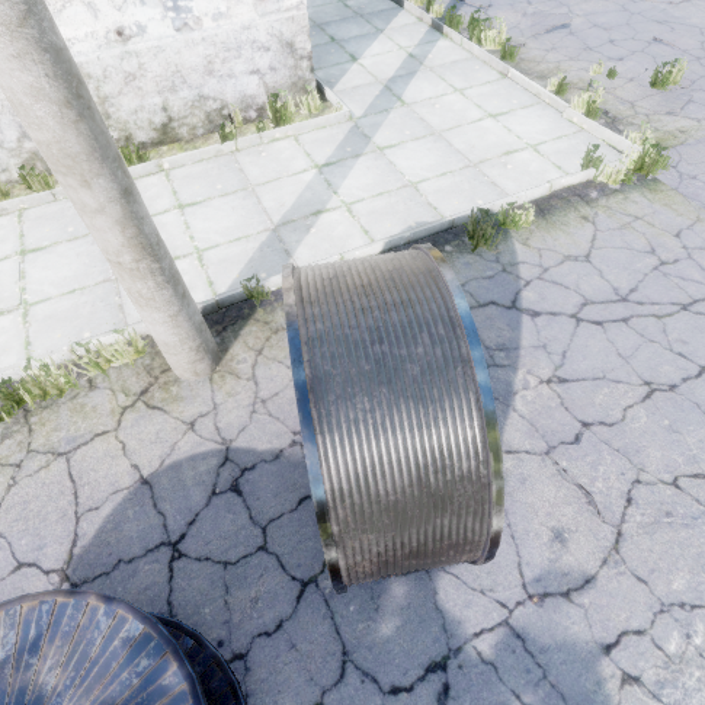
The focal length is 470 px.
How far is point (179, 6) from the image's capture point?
6.28 m

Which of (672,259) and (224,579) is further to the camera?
(672,259)

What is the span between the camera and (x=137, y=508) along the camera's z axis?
3.91 metres

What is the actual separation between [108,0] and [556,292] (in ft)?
21.2

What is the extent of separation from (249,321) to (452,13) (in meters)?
8.42

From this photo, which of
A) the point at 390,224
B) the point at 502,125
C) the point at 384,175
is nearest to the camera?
the point at 390,224

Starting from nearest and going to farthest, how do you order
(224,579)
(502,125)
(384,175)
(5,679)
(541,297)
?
1. (5,679)
2. (224,579)
3. (541,297)
4. (384,175)
5. (502,125)

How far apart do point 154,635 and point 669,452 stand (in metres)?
4.12

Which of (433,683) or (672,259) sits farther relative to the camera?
(672,259)

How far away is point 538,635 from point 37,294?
612 centimetres

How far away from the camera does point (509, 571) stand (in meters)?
3.43

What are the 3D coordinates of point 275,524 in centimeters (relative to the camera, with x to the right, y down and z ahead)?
(-62, 140, 375)

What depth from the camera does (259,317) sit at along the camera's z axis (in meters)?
5.13

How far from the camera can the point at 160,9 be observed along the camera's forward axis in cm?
622

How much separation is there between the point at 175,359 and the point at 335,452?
9.22ft

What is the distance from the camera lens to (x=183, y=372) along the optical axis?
457cm

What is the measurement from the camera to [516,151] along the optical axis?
6.83 m

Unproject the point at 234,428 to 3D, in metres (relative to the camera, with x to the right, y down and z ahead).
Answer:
(-1.08, 0.70, 4.31)

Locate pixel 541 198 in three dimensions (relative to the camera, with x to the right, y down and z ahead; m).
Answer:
(2.50, -2.03, 6.14)

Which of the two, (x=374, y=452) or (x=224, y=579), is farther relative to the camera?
(x=224, y=579)

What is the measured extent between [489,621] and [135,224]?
375cm

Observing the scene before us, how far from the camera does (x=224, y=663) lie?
3.14 metres

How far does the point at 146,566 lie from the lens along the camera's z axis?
3.62 meters
